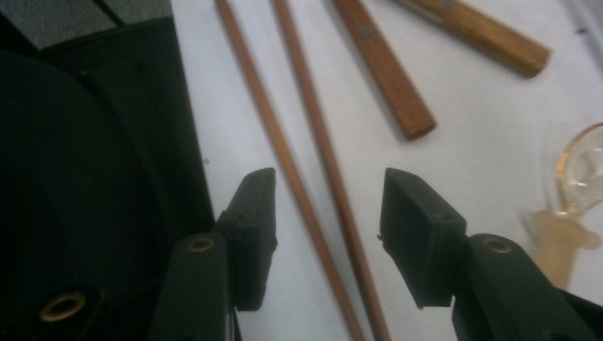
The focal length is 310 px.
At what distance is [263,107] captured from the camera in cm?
16.6

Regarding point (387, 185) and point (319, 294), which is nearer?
point (387, 185)

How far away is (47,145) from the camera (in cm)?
18.9

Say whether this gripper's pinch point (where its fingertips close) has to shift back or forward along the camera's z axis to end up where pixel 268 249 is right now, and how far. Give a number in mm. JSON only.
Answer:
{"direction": "back", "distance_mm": 26}

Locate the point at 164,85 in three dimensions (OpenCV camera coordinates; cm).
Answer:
(-10.1, -6.3, 22.8)

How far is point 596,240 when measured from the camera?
0.138m

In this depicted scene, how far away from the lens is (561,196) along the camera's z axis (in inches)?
5.99

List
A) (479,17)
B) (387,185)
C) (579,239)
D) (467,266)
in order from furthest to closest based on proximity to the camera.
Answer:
(479,17) → (579,239) → (387,185) → (467,266)

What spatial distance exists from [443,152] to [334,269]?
0.081 meters

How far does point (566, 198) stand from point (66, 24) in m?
1.237

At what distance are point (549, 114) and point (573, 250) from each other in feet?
0.232

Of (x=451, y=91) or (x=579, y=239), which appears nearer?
(x=579, y=239)

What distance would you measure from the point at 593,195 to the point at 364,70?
13.0cm

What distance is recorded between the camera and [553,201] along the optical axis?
152 mm

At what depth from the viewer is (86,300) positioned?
57mm

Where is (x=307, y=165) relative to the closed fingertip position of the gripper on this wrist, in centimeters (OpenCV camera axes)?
(-0.5, -0.9, 4.6)

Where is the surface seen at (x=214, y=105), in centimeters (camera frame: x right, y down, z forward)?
(-4.7, -3.5, 16.7)

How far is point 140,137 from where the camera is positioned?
0.213 meters

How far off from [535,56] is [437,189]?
86mm

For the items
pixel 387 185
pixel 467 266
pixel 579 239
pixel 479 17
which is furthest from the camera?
pixel 479 17

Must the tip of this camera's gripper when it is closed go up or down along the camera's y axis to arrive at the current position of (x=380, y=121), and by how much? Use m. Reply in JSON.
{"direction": "up", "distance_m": 0.032}

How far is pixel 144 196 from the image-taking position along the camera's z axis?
0.201m

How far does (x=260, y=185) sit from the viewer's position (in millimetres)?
93

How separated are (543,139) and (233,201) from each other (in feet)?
0.539

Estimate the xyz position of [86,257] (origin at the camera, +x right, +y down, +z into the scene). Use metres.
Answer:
(-0.126, 0.052, 0.181)

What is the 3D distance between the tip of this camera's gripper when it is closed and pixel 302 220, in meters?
0.045

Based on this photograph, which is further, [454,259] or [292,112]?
[292,112]
